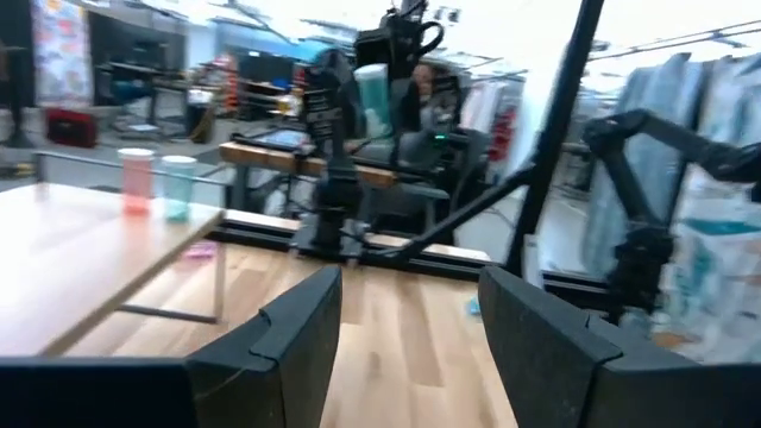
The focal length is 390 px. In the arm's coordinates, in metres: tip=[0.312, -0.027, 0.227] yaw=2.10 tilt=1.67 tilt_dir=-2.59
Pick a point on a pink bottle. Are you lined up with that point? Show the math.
Pink bottle: at (136, 156)
Going straight down, the gripper lands: below the picture
Offset right in the picture ≈ -0.250 m
Offset up in the picture ≈ 0.270 m
Picture right, in the arm's axes = (cos(yaw), sin(yaw)) = (cos(2.10), sin(2.10)) = (-0.505, 0.863)
Picture up, in the arm's axes = (-sin(yaw), cos(yaw)) = (-0.863, -0.505)
Move = offset right * picture right + offset up * picture up = -0.250 * (-0.505, 0.863) + 0.270 * (-0.863, -0.505) = (-0.107, -0.352) m
Goal = tip + move = (0.312, -0.027) + (-0.107, -0.352) = (0.205, -0.379) m
Length of the move = sqrt((-0.107)^2 + (-0.352)^2) = 0.368 m
Lined up (within 0.02 m)? 0.368 >= 0.02, so no
